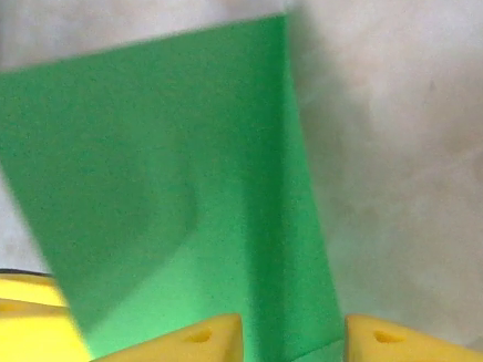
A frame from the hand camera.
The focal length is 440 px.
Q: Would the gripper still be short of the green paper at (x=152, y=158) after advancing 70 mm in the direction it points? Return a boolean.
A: false
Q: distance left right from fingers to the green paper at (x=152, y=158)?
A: left: 0.035 m
